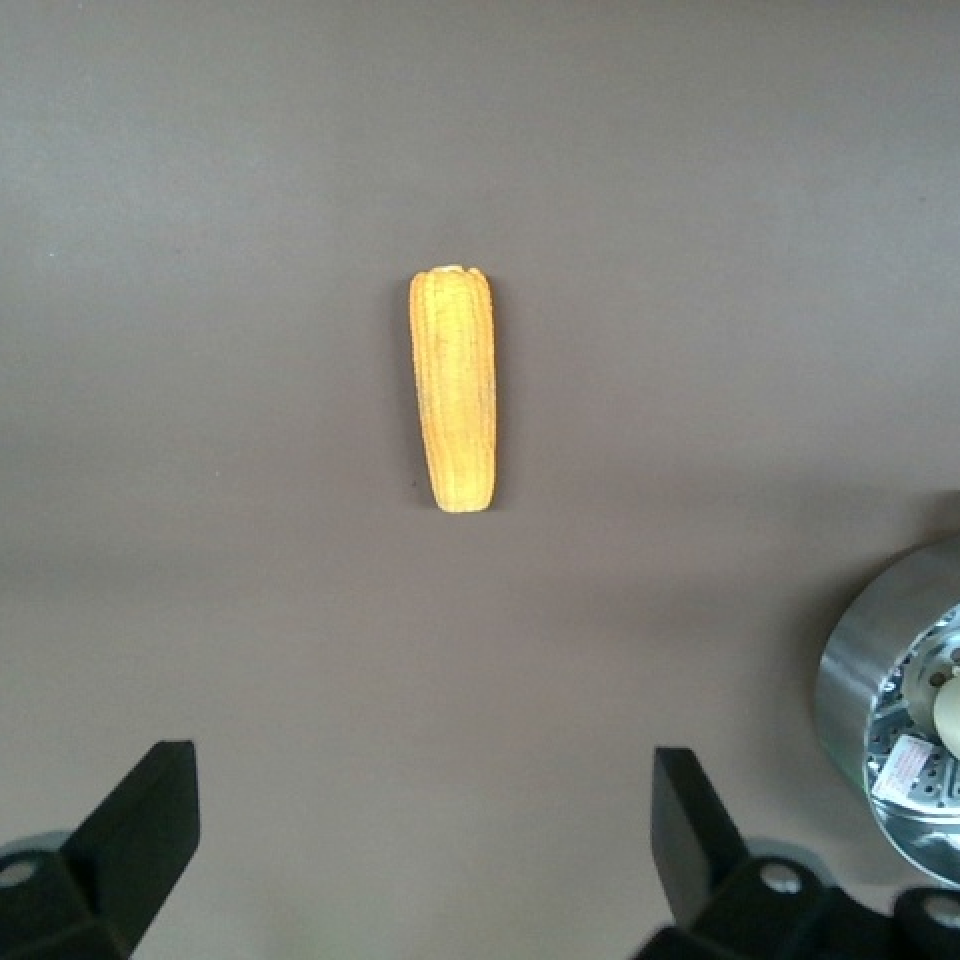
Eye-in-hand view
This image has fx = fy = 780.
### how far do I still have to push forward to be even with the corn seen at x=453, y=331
31.5 cm in the pointing direction.

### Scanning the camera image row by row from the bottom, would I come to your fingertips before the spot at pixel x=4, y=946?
No.

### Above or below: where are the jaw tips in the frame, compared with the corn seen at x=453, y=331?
The jaw tips appear below the corn seen at x=453, y=331 in the frame.

